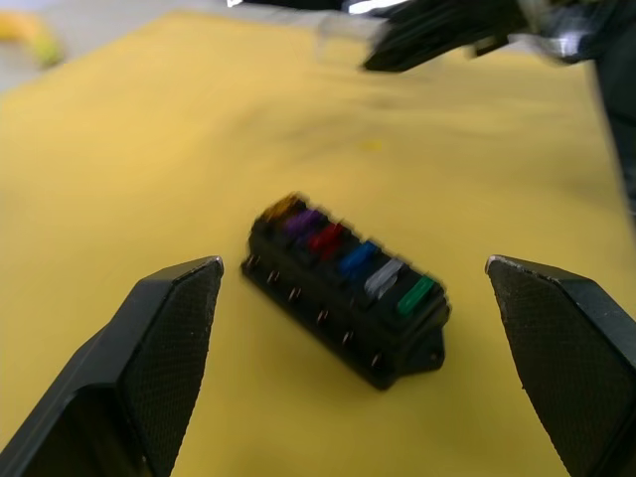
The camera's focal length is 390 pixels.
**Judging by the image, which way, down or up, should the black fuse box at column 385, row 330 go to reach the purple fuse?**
up

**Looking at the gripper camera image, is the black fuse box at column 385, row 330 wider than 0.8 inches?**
yes

